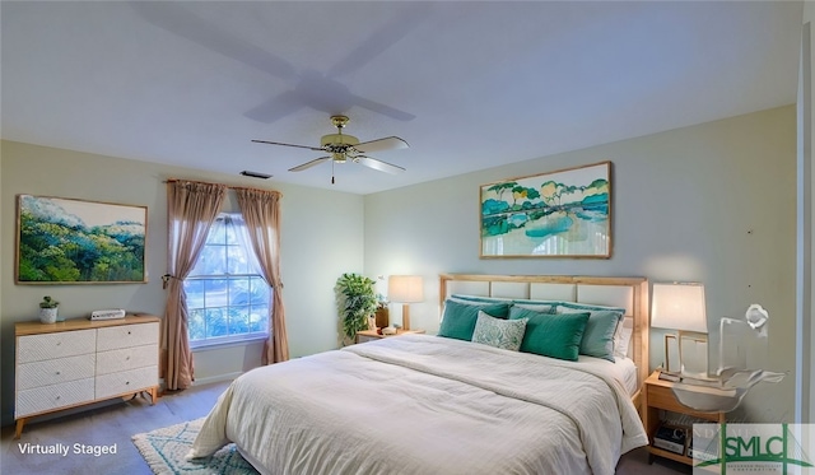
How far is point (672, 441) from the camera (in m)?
2.719
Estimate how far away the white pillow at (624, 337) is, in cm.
317.6
